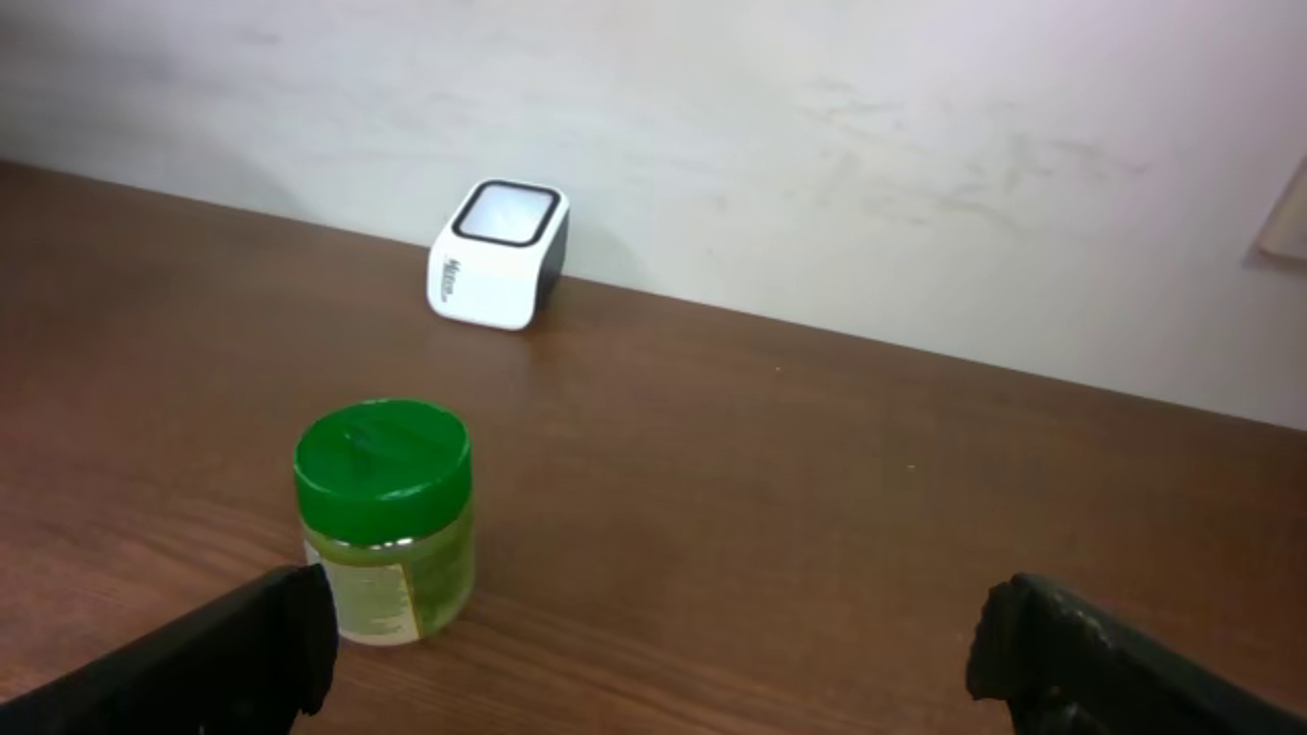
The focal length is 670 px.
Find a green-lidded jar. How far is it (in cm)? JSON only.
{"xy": [382, 452], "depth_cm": 25.7}
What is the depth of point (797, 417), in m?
0.480
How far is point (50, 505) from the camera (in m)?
0.324
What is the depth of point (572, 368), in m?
0.502
